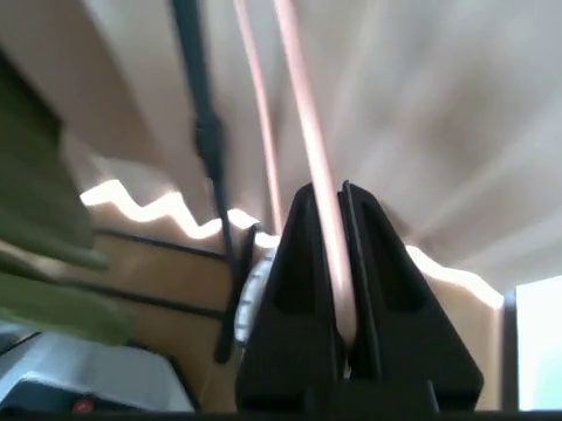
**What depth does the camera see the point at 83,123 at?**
Roughly 74.5 cm

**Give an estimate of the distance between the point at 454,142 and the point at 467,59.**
Roughly 17.9 cm

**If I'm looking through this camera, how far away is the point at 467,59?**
Roughly 43.6 cm

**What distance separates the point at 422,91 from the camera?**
Roughly 50.0 cm

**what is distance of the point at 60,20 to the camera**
Roughly 52.9 cm

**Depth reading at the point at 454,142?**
Roughly 59.1 cm

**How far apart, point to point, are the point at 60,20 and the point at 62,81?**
Roughly 12.9 cm

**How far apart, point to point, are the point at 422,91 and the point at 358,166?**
Roughly 21.0 cm

